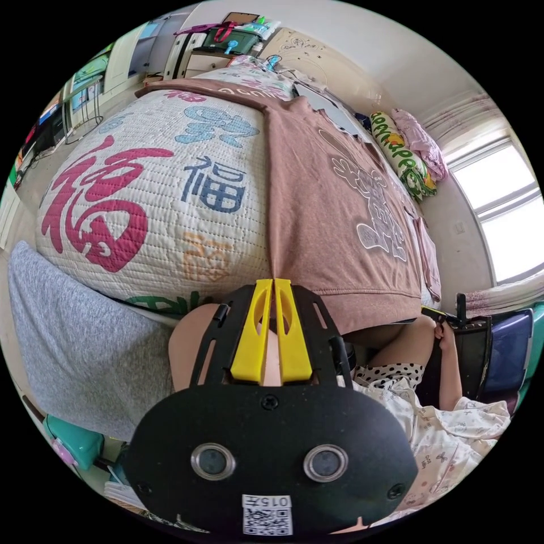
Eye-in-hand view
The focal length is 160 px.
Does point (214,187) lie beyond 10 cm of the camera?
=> yes
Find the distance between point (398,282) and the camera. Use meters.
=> 0.378 m
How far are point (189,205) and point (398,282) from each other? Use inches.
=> 20.8 in
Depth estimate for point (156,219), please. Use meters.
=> 0.160 m
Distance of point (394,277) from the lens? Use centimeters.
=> 37.2 cm
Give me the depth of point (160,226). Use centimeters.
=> 16.5 cm
